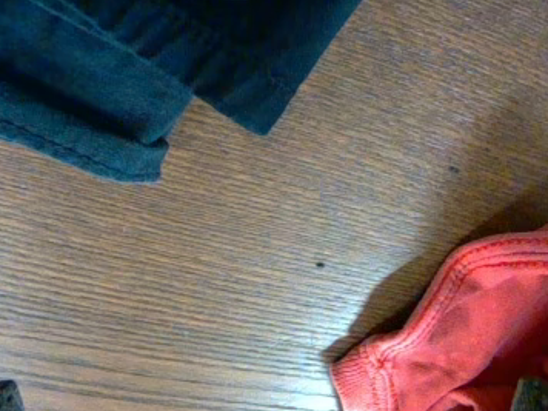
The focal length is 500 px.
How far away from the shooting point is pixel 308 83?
145 millimetres

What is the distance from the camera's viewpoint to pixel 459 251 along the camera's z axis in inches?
6.65

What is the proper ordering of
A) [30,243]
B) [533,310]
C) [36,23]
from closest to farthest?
[36,23]
[30,243]
[533,310]

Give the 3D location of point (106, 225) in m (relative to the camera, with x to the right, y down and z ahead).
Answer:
(-0.050, 0.006, 0.150)

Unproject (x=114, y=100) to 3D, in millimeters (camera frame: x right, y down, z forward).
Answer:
(-34, -22, 107)

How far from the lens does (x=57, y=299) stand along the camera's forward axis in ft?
0.51

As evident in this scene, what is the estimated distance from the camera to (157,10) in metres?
0.10

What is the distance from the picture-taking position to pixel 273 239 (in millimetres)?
161

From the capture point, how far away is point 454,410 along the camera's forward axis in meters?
0.18

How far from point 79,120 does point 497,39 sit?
0.394ft

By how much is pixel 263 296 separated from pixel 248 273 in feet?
0.04

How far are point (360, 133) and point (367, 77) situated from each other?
0.64 inches

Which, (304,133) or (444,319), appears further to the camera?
(444,319)

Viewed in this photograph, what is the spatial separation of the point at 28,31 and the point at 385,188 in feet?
0.35

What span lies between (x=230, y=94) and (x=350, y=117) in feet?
0.20

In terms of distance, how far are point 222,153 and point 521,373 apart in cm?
13.3

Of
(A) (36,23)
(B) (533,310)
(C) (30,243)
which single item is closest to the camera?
(A) (36,23)

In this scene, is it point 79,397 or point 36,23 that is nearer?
point 36,23

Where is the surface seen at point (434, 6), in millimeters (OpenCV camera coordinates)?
(45, -56, 143)

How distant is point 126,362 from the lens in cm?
16.8

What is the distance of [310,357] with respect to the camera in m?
0.18

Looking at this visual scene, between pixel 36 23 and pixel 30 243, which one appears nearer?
pixel 36 23

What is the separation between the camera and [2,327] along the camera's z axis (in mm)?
156
